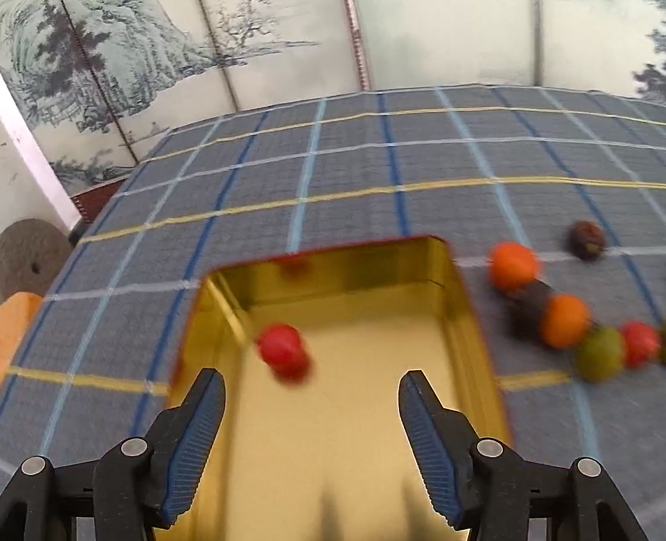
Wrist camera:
What depth would a depth sensor at the camera report for the painted landscape screen @ (249, 0)? -> approximately 31.9 inches
distance from camera to the gold tin @ (472, 331)? -> approximately 7.6 inches
Which lies at the greater depth: the spot at pixel (314, 468) or the red fruit @ (284, 352)? -> the red fruit @ (284, 352)
Give me the range from the camera to the dark fruit @ (530, 307). -> approximately 8.1 inches
does the spot at pixel (170, 155) sit further than 10 inches away from the lens -> yes
Depth to the spot at pixel (94, 190), please. -> approximately 54.6 inches
The spot at pixel (405, 474) is less than 10 inches from camera, true? -> yes
Tell me the distance between the camera and the spot at pixel (16, 320). -> approximately 23.5 inches
